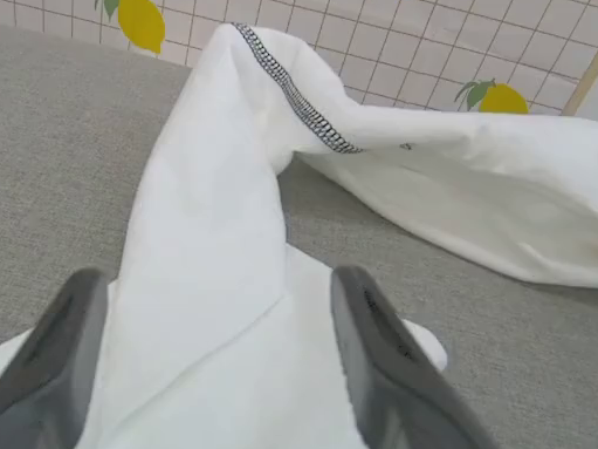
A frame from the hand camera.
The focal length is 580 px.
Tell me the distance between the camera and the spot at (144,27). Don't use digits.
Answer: Thirty-six inches.
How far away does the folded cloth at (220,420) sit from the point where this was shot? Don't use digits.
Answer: Eight inches.
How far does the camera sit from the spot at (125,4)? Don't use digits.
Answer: Thirty-five inches.
